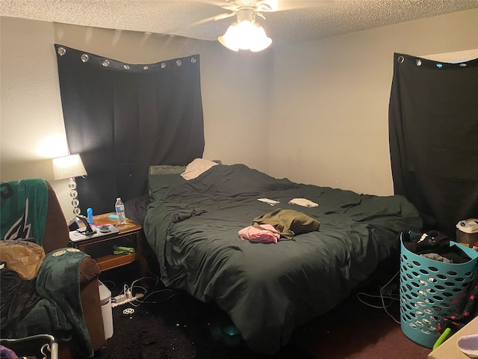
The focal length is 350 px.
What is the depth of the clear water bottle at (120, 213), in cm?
281.0
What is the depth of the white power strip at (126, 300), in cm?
258.4
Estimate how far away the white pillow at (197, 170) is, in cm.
346.7
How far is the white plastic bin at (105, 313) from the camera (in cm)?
211.8
